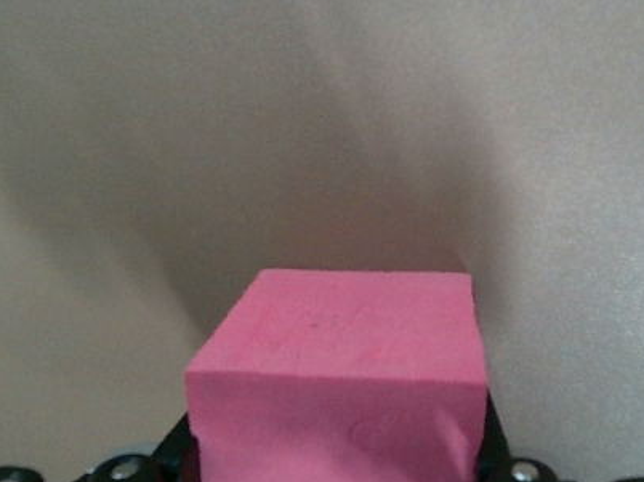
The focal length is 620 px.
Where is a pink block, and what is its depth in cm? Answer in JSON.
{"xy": [337, 388], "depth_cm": 12.0}
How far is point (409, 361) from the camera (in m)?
0.125
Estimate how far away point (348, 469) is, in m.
0.123
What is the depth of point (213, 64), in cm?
17.0
